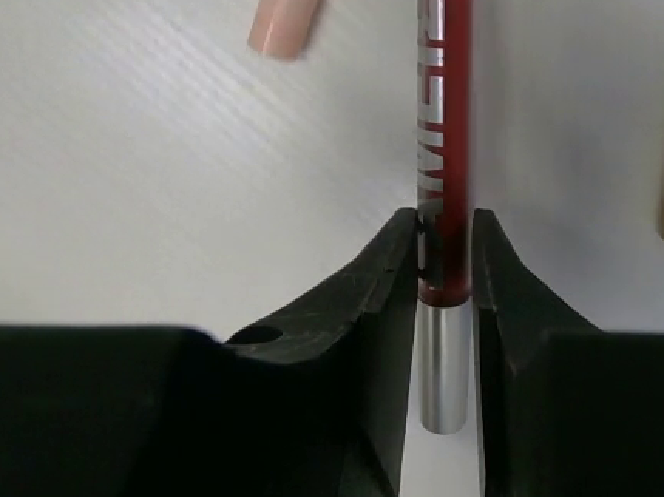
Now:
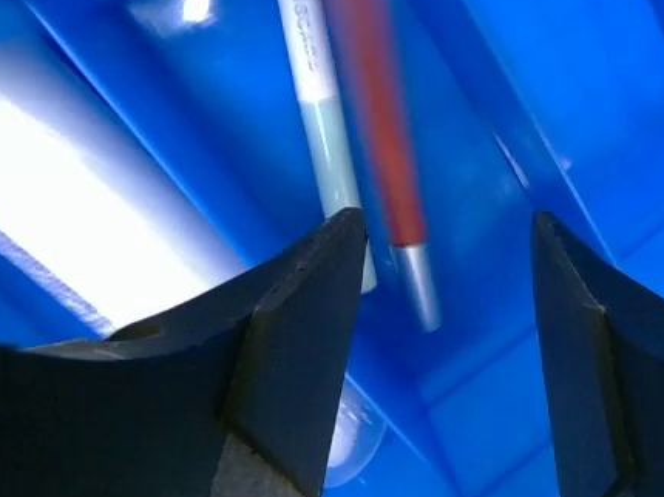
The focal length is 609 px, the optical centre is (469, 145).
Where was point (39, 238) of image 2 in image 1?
out of view
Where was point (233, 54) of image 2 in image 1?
out of view
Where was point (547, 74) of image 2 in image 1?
out of view
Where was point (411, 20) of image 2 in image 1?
out of view
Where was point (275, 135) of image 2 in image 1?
out of view
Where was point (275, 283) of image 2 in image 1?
on the gripper
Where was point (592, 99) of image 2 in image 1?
out of view
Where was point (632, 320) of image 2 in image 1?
on the gripper
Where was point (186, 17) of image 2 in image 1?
out of view
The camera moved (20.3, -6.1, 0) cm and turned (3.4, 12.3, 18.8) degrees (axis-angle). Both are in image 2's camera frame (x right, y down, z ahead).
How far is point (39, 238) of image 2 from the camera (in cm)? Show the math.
Same point in image 1: out of view, so can't triangulate
Depth by eye ≈ 14.6 cm
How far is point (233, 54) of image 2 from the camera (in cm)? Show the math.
Same point in image 1: out of view, so can't triangulate
Depth by eye ≈ 19.3 cm
